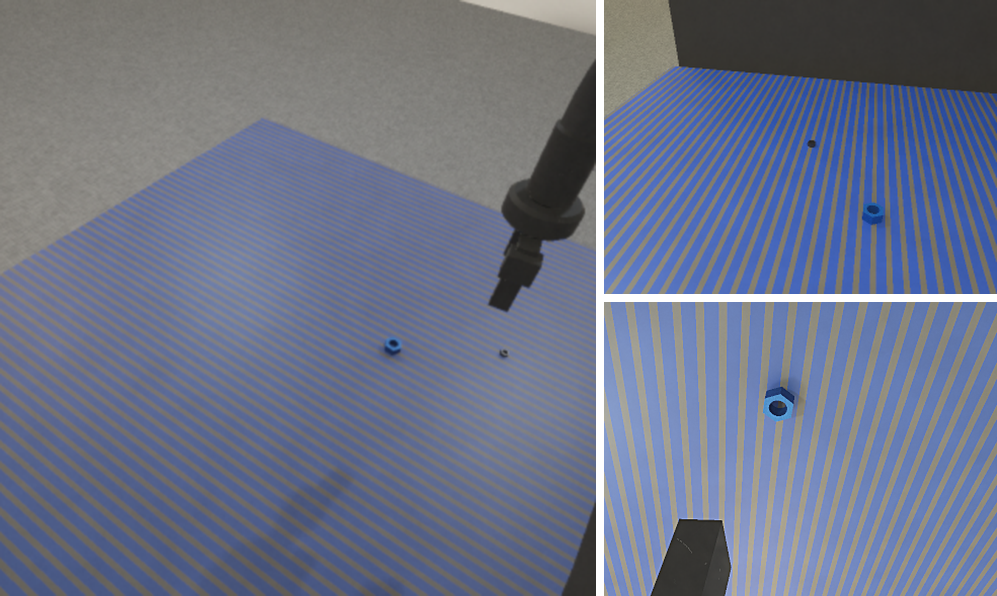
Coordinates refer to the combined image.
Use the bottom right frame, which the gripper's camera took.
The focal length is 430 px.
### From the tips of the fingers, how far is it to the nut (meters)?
0.280

